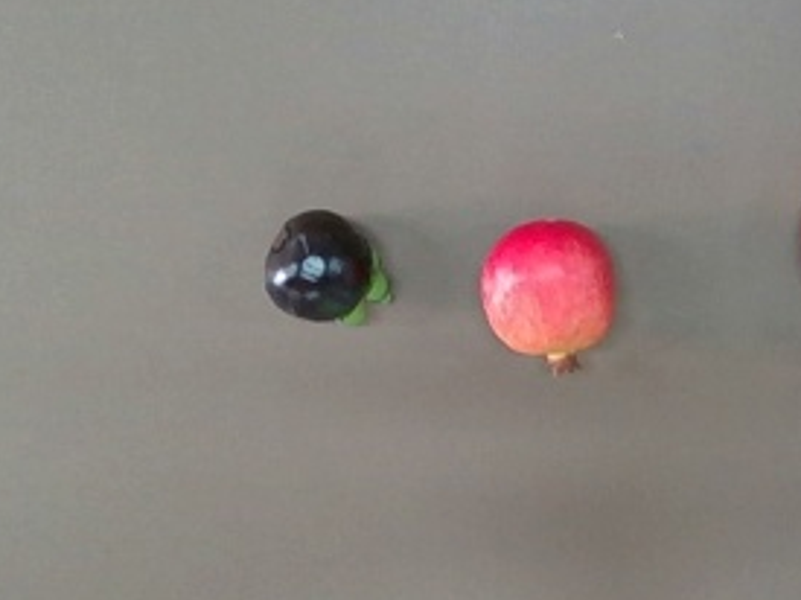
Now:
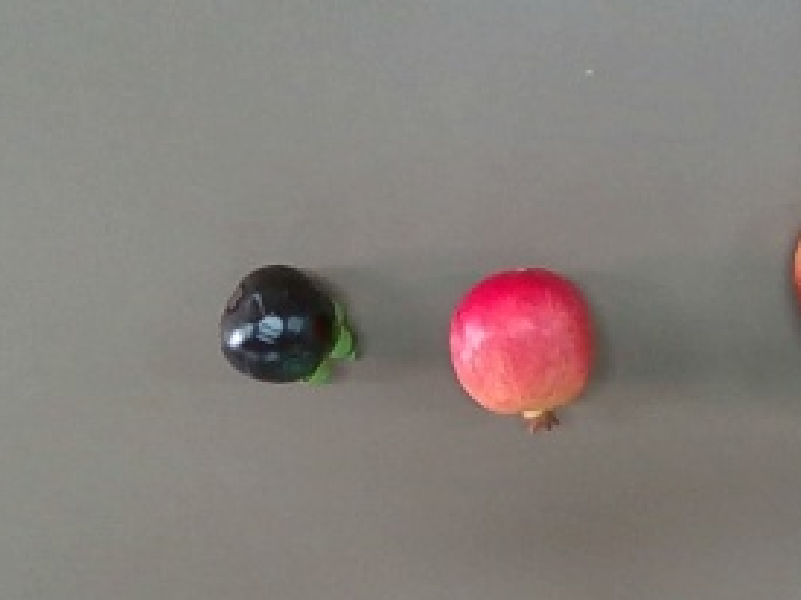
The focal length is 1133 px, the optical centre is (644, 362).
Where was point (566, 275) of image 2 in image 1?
[592, 227]
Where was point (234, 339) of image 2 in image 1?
[278, 278]
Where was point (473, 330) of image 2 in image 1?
[504, 275]
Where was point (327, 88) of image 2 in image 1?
[372, 44]
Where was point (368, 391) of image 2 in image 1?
[400, 333]
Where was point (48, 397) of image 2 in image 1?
[96, 332]
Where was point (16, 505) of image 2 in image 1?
[61, 434]
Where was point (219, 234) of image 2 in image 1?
[265, 180]
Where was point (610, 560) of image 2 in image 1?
[623, 502]
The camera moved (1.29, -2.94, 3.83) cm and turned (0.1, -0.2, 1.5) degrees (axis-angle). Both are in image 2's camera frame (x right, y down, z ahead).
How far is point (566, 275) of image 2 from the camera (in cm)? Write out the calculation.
In image 1: (592, 227)
Lens distortion: small
Without the rotation = (592, 227) rotated by (-0.1, 0.2, -1.5) degrees = (592, 230)
Shift in y = 230 − 275 = -45 px
Pixels from centre = 230 − 362 = -132 px
Depth = (focal length × move down − pixels from centre × move ahead) / shift = (1133 × (-2.94) − (-132) × 3.83) / (-45) = (-3331.02 − (-505.56)) / (-45) = -2825.46 / (-45) = 62.8 cm
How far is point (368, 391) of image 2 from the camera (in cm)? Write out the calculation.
In image 1: (400, 333)
Lens distortion: small
Without the rotation = (400, 333) rotated by (-0.1, 0.2, -1.5) degrees = (403, 341)
Shift in y = 341 − 391 = -50 px
Pixels from centre = 341 − 362 = -21 px
Depth = (focal length × move down − pixels from centre × move ahead) / shift = (1133 × (-2.94) − (-21) × 3.83) / (-50) = (-3331.02 − (-80.43)) / (-50) = -3250.59 / (-50) = 65.0 cm
